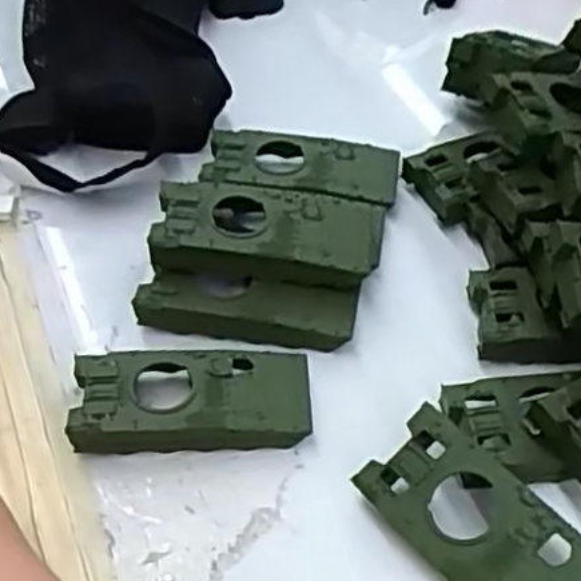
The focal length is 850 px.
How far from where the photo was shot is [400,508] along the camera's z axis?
328 millimetres

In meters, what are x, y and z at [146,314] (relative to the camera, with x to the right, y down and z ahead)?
(-0.069, 0.013, 0.408)

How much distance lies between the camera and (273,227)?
0.417m

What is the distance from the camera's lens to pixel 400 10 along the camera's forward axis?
2.086ft

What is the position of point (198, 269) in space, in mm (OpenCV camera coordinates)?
(-45, -9, 415)

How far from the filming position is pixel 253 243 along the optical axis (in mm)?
407

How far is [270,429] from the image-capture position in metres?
0.361

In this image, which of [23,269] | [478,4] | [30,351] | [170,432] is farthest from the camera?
[478,4]

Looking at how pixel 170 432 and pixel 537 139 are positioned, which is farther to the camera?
pixel 537 139

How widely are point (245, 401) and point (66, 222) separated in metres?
0.172

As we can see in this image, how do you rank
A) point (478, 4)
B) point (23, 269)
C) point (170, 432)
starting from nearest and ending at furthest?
point (170, 432)
point (23, 269)
point (478, 4)

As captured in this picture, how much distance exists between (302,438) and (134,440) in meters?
0.073

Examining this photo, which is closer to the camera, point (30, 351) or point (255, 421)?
point (255, 421)

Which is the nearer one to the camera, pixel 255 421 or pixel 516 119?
pixel 255 421

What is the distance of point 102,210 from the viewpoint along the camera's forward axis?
48.7cm

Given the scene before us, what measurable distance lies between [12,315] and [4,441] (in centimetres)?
8.3

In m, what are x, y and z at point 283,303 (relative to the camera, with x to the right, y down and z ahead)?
(-0.004, 0.008, 0.409)

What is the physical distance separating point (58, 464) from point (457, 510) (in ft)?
0.566

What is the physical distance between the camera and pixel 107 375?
0.376 m

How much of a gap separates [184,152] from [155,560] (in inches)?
10.21

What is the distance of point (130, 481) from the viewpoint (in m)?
0.360

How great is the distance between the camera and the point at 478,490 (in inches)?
13.78

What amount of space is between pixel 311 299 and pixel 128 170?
5.63 inches
